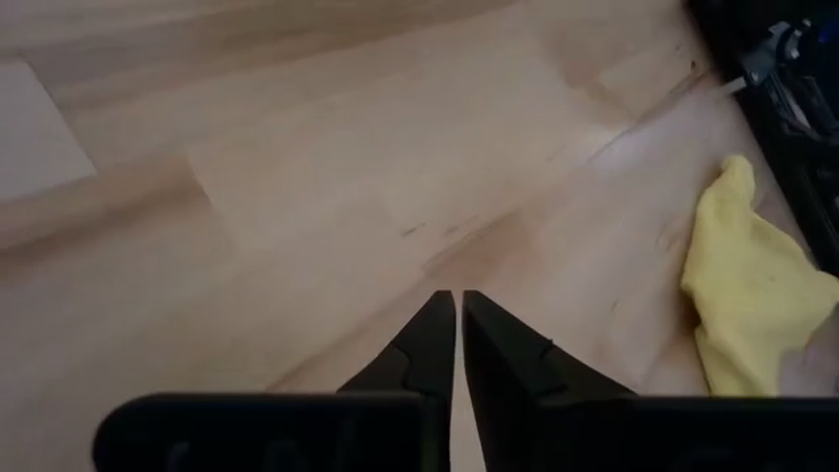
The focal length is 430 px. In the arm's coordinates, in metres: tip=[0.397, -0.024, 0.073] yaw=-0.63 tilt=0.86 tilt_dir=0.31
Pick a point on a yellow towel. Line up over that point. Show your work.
Yellow towel: pixel (764, 296)
Spot straight below the gripper: (340, 336)
Gap right in the image ≈ 0.302 m
Gap up in the image ≈ 0.037 m
Image right, in the arm's axes = (cos(yaw), sin(yaw)) = (cos(-0.63), sin(-0.63)) = (0.808, -0.589)
Image up, in the arm's axes = (-sin(yaw), cos(yaw)) = (0.589, 0.808)
Move = gap right × image right + gap up × image up = 0.302 × (0.808, -0.589) + 0.037 × (0.589, 0.808) = (0.266, -0.148) m
New position = tip + move = (0.397, -0.024) + (0.266, -0.148) = (0.663, -0.172) m
Distance to move = √(0.266² + (-0.148)²) = 0.304 m
Already lined up (within 0.02 m)? 0.304 ≥ 0.02, so no
